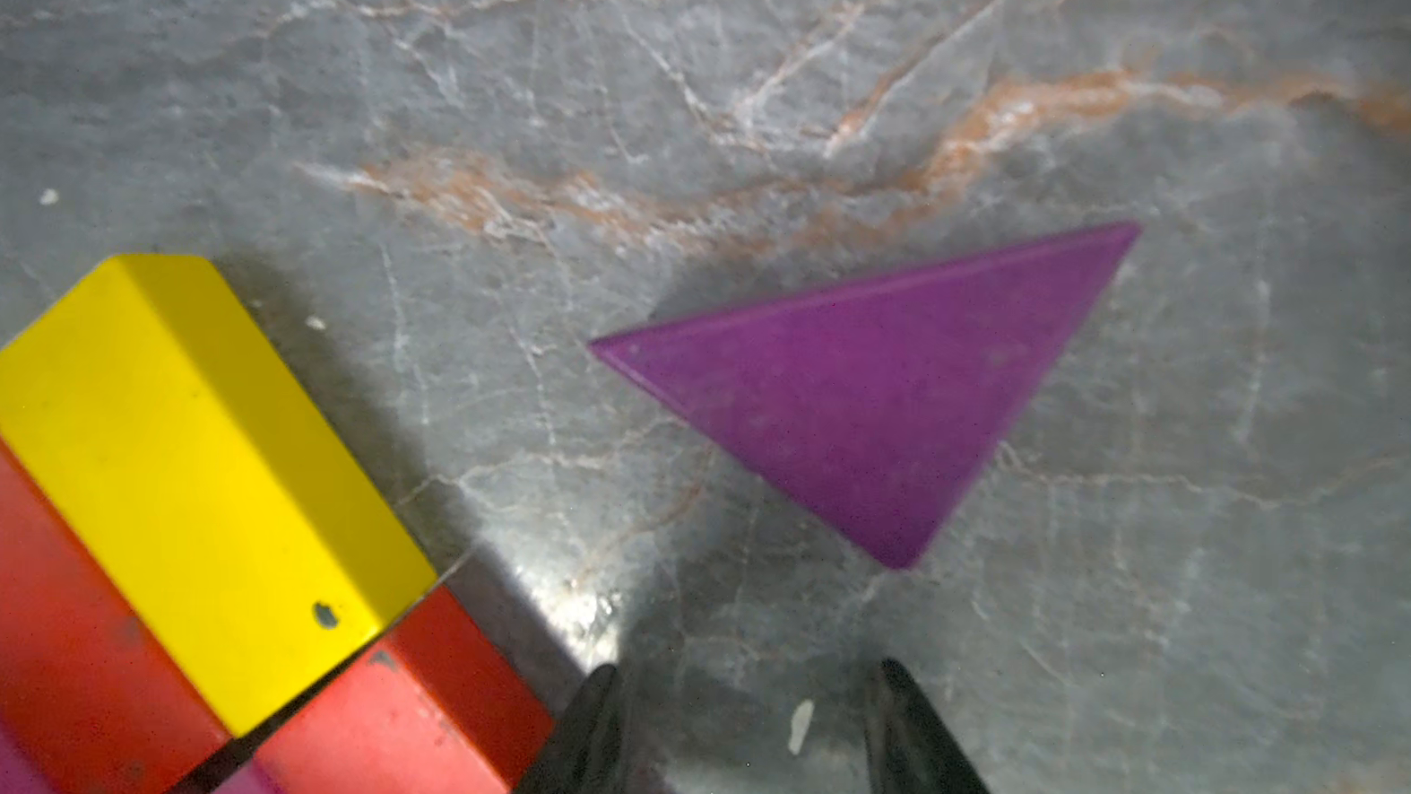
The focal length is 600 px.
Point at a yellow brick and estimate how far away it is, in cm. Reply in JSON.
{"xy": [145, 401], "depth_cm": 8.4}
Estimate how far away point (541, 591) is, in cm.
9.9
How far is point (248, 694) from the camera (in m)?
0.088
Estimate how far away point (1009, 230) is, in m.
0.088
